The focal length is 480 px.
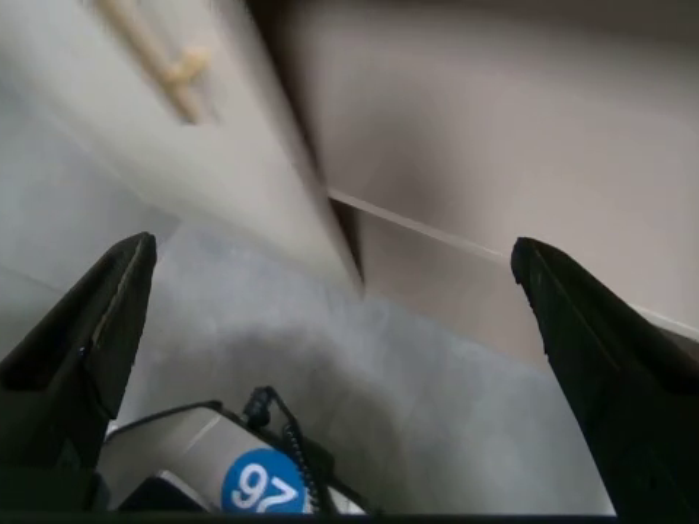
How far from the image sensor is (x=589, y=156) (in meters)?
0.421

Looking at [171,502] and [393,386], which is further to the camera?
[393,386]

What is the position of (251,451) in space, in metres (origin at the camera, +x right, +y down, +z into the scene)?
(-0.115, 0.221, 0.544)

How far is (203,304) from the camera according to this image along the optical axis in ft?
2.798

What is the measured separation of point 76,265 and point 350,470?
0.540 m

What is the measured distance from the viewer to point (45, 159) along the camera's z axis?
60.0cm

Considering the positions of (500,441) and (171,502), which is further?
(500,441)

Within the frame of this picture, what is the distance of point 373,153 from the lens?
456 mm

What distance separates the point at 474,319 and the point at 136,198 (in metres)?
0.571

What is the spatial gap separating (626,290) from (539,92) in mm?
190

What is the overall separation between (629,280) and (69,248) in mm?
718

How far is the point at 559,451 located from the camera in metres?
0.691

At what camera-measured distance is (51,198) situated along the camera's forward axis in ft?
2.077

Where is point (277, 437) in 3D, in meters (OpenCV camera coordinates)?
(-0.090, 0.217, 0.581)

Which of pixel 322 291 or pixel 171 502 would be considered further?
pixel 322 291

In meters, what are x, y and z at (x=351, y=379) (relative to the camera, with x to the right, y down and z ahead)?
(0.002, 0.190, 0.772)

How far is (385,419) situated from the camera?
0.745 meters

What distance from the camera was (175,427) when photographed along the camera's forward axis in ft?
1.844

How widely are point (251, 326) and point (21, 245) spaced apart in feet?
1.242

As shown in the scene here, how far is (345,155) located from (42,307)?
563mm

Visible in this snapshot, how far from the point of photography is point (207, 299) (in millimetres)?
855
